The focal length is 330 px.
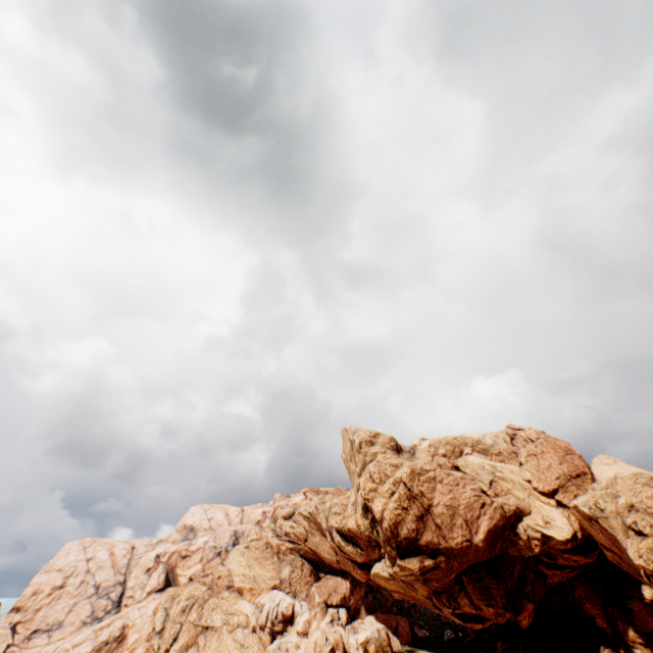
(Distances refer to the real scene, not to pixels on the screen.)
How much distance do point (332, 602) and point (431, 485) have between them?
4354 centimetres

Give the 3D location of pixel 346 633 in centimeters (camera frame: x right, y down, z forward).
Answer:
(414, 6386, 6800)

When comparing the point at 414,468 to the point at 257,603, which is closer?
the point at 414,468

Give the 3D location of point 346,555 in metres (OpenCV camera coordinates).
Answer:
(4.44, 51.13, 72.88)

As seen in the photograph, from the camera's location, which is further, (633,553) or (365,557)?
(365,557)

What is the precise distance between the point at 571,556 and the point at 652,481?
19213 millimetres

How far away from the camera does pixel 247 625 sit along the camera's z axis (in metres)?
77.8

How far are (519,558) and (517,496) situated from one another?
9039mm

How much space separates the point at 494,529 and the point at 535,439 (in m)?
24.7

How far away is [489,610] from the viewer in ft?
165

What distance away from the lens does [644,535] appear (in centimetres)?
3300

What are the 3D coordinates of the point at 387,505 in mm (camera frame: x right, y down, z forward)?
(9826, 28981, 52844)

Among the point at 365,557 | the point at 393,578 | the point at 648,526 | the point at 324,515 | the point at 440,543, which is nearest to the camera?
the point at 648,526

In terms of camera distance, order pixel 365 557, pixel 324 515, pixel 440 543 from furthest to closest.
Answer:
pixel 324 515, pixel 365 557, pixel 440 543

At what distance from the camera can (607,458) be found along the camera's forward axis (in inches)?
2862

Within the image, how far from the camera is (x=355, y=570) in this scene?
7475 centimetres

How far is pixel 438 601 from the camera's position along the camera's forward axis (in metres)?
54.4

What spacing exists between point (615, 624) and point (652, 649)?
13.8ft

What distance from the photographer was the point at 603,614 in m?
52.4

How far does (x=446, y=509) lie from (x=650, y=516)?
78.1ft

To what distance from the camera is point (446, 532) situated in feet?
161

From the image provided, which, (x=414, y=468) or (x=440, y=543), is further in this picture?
(x=414, y=468)

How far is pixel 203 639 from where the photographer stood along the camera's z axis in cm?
7544
